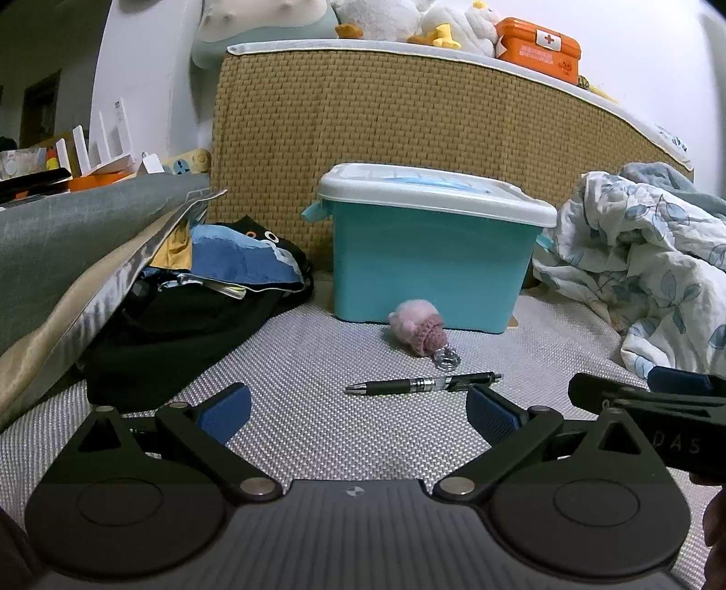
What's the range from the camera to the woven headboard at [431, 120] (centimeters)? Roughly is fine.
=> Approximately 54 centimeters.
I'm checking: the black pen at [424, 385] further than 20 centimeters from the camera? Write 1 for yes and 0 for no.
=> 1
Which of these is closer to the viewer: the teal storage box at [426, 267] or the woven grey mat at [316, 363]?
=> Closer: the woven grey mat
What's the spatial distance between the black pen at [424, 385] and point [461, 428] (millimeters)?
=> Estimated: 51 millimeters.
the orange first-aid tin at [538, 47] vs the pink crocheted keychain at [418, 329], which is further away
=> The orange first-aid tin is farther.
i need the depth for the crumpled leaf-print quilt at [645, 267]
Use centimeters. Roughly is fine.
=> Around 33 centimeters.
